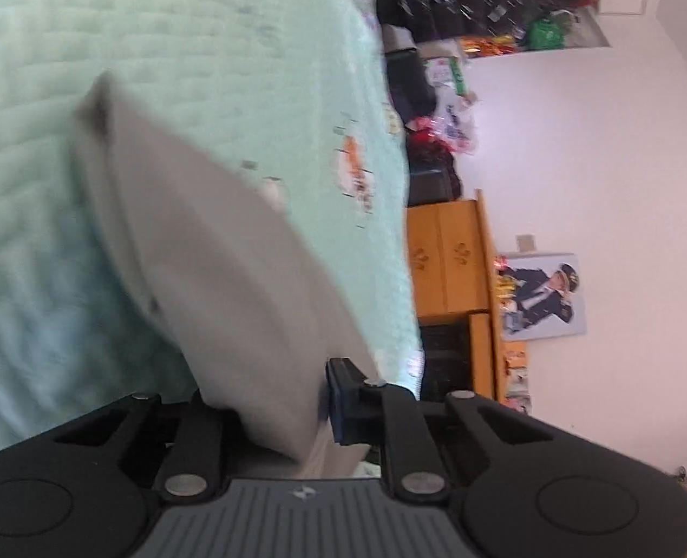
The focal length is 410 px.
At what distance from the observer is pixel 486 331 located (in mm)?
1306

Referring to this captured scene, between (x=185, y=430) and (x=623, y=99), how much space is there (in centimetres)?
268.1

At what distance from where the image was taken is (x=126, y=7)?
0.565 ft

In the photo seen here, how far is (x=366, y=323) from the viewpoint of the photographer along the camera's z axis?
54.7cm

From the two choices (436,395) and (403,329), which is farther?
(436,395)

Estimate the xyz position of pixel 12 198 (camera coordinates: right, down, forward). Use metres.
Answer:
(-0.126, -0.031, 0.114)

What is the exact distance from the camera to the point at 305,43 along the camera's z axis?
478mm

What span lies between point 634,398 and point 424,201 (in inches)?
53.28

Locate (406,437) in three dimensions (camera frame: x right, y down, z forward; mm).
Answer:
(14, 33, 79)

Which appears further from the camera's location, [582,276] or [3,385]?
[582,276]

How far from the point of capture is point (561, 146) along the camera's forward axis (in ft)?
6.145

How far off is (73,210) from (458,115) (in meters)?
2.142

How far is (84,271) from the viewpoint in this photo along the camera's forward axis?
0.469 feet

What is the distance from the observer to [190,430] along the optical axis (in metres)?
0.078

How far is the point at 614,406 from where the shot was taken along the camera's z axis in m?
1.475

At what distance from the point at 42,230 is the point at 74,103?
0.065 m

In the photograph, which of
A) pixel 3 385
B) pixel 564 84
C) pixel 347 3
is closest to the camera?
pixel 3 385

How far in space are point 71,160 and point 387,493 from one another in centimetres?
17.5

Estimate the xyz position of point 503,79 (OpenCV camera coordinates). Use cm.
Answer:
(100.0, -119.4, 210.1)

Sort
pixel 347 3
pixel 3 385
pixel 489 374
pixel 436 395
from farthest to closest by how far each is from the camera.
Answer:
pixel 436 395
pixel 489 374
pixel 347 3
pixel 3 385

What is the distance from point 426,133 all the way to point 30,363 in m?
1.826

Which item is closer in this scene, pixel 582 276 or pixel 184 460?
pixel 184 460

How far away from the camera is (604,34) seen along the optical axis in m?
1.922
